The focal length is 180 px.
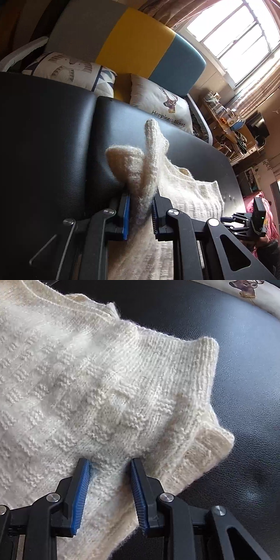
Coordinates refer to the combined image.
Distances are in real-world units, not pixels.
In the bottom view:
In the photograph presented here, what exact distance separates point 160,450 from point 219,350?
153 mm

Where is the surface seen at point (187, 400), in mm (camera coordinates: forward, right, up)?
(135, 37, 15)

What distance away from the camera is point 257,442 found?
0.478 ft

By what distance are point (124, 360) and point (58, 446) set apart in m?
0.09

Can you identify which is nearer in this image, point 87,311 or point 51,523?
point 51,523

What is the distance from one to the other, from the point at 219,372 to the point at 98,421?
13.9 centimetres

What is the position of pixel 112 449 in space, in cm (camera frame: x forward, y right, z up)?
(12.6, -2.0, -2.1)

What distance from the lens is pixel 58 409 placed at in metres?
0.13

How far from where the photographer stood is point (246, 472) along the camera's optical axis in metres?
0.14

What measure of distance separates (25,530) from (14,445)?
0.274 feet

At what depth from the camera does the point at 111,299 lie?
25.5 cm

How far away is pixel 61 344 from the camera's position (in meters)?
0.15

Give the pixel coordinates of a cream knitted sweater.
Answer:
(43, 375)

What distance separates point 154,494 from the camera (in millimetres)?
87

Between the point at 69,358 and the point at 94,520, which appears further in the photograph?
the point at 69,358

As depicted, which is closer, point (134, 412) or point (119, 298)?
point (134, 412)

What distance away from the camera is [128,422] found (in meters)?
0.13
